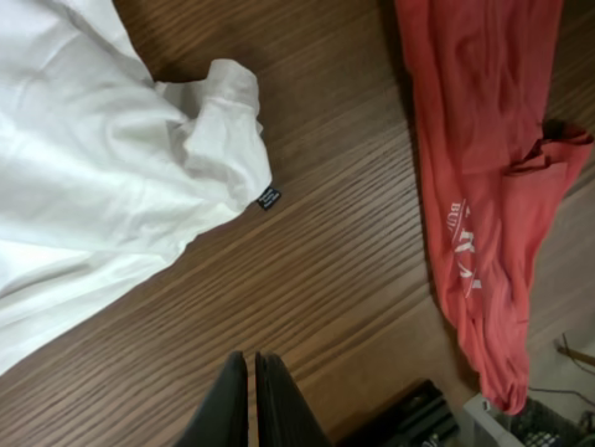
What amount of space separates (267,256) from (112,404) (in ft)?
0.528

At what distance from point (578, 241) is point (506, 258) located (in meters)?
0.111

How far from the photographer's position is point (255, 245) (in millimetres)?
288

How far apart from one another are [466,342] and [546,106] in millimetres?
208

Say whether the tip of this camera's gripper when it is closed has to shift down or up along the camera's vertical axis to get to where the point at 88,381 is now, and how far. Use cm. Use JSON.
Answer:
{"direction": "down", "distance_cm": 8.0}

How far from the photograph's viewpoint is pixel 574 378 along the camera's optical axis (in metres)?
1.695

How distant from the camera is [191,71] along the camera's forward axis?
0.781 feet

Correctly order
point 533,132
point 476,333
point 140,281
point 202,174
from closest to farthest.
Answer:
point 202,174, point 140,281, point 533,132, point 476,333

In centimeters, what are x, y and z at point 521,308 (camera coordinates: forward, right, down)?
(36.6, 19.3, 7.4)

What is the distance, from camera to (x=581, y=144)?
1.076ft

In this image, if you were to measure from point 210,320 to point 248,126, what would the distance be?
150 millimetres

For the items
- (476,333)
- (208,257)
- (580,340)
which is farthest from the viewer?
(580,340)

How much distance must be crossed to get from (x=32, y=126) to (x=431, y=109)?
0.248 metres

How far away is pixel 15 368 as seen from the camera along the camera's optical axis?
0.256 metres

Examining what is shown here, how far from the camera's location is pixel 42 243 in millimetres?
221

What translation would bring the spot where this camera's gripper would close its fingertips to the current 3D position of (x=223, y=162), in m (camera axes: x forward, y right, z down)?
(0.132, -0.033, -0.070)

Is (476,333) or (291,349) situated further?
(476,333)

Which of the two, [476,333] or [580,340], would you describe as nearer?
[476,333]

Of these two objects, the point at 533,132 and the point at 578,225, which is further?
the point at 578,225

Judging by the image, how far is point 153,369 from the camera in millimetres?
291

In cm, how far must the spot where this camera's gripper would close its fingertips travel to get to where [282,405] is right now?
2.9

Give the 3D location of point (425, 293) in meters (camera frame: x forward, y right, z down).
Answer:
(0.356, 0.109, 0.060)

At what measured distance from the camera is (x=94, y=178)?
21.8cm

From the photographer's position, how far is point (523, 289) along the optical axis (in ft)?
1.169

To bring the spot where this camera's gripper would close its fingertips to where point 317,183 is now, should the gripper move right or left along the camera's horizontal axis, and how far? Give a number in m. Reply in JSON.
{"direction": "right", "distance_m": 0.023}

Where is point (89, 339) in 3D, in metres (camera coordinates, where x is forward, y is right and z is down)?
(0.268, -0.145, 0.081)

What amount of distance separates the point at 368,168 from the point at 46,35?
21.6cm
